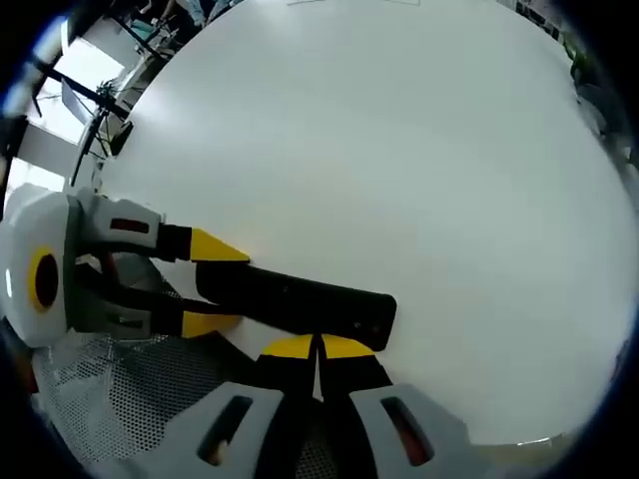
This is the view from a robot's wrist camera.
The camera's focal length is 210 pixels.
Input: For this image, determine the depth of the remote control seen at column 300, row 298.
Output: I'd say 5.4 inches.
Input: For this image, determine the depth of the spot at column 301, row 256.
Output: I'd say 5.9 inches.
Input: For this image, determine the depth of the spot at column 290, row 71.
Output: I'd say 7.3 inches.
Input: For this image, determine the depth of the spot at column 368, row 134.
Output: I'd say 5.9 inches.
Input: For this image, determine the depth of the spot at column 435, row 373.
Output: I'd say 4.3 inches.
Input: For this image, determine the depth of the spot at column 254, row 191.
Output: I'd say 6.7 inches.
